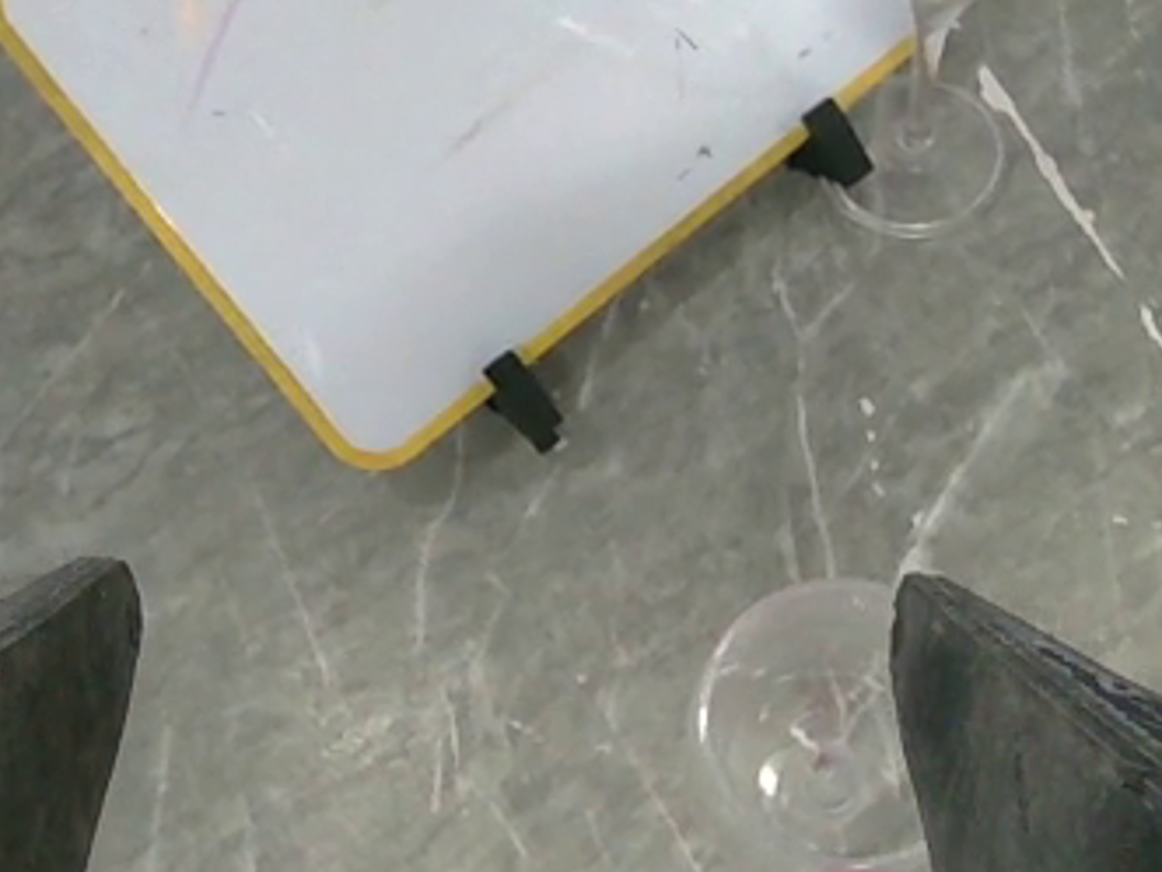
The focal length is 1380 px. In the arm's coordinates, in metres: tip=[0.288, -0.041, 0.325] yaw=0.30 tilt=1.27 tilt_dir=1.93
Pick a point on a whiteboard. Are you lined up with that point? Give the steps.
Whiteboard: pixel (442, 26)
Spot straight below the gripper: (705, 866)
Gap right in the image ≈ -0.073 m
Gap up in the image ≈ 0.265 m
Image right, in the arm's axes = (cos(yaw), sin(yaw)) = (cos(0.30), sin(0.30)) = (0.955, 0.296)
Image up, in the arm's axes = (-sin(yaw), cos(yaw)) = (-0.296, 0.955)
Move = gap right × image right + gap up × image up = -0.073 × (0.955, 0.296) + 0.265 × (-0.296, 0.955) = (-0.148, 0.231) m
Goal = tip + move = (0.288, -0.041) + (-0.148, 0.231) = (0.140, 0.190) m
Distance to move = √((-0.148)² + 0.231²) = 0.274 m
Lined up (within 0.02 m)? 0.274 ≥ 0.02, so no
